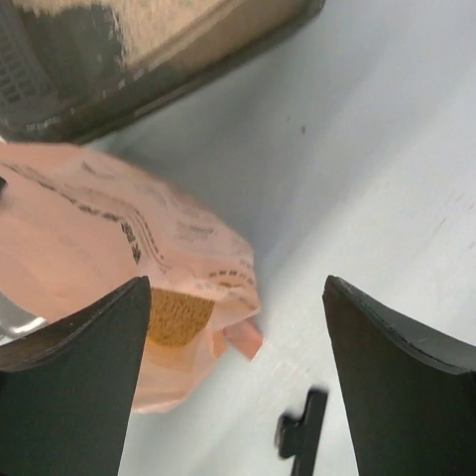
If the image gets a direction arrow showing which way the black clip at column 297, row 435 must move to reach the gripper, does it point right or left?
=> left
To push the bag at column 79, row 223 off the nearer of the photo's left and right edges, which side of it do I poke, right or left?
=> right
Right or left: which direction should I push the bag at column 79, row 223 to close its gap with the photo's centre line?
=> right
